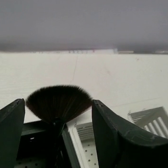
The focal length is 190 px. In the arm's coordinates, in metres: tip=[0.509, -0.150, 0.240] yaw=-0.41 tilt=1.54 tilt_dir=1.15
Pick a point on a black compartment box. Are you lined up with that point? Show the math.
Black compartment box: pixel (34, 157)
Spot straight below the gripper: (24, 165)
Offset right in the image: about 0.014 m
Offset up in the image: about 0.013 m
Image right, in the arm's axes = (cos(yaw), sin(yaw)) = (cos(-0.41), sin(-0.41)) = (0.917, -0.399)
Image up, in the arm's axes = (-sin(yaw), cos(yaw)) = (0.399, 0.917)
Move = offset right * image right + offset up * image up = 0.014 * (0.917, -0.399) + 0.013 * (0.399, 0.917) = (0.018, 0.006) m
Target = tip + move = (0.509, -0.150) + (0.018, 0.006) = (0.527, -0.144) m
Length of the move = sqrt(0.018^2 + 0.006^2) = 0.019 m
Lined up (within 0.02 m)? 0.019 < 0.02, so yes
